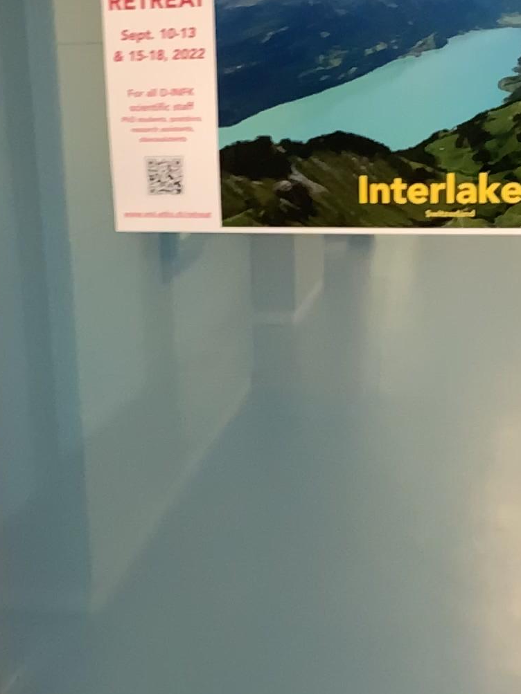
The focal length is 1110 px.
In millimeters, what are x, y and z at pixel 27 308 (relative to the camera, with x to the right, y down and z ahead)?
(-640, -105, 3042)

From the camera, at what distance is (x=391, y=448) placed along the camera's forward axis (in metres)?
4.36

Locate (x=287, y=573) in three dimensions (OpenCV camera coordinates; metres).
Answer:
(0.08, 0.68, 3.41)

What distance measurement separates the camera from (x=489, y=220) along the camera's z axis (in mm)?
995

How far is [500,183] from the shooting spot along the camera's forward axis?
3.25 ft

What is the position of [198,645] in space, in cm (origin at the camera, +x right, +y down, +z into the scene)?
(-16, 79, 301)

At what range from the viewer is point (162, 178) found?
1065mm

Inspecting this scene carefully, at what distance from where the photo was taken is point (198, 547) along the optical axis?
3595 mm

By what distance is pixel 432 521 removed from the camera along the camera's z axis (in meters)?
3.74

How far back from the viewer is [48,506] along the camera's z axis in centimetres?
316

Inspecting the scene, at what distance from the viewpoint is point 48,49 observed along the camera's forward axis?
2800 millimetres

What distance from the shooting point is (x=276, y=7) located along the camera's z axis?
1.00 meters

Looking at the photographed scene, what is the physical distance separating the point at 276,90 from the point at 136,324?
99.8 inches

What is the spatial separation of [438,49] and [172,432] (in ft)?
10.0
